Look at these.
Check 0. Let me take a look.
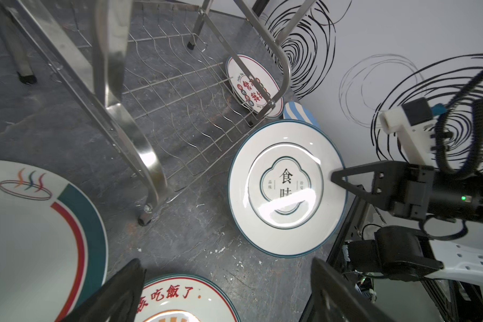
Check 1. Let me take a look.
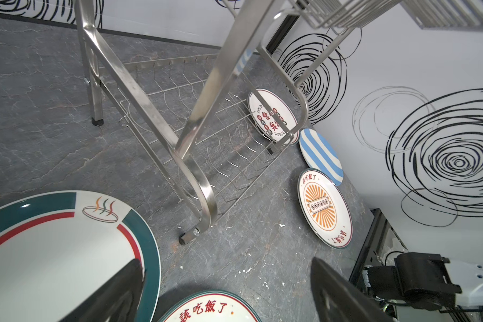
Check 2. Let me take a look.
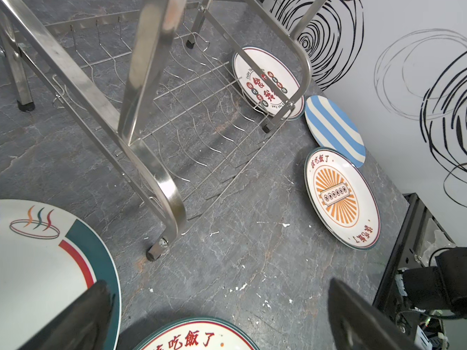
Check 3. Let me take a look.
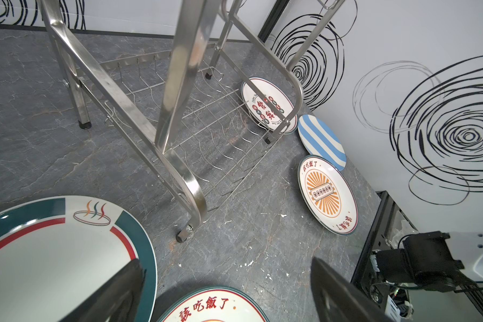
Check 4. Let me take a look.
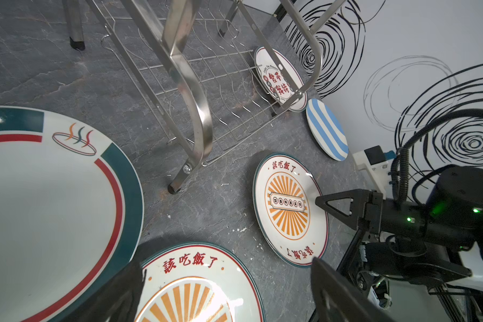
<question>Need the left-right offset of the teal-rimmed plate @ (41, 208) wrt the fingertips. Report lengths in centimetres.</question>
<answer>17.6 centimeters left</answer>
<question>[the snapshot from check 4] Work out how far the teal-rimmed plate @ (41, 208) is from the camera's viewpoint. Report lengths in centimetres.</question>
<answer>17.2 centimeters</answer>
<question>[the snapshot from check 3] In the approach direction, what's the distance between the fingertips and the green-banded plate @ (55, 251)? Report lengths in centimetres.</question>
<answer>8.4 centimeters</answer>
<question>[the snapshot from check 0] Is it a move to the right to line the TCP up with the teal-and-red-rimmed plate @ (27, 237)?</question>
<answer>No</answer>
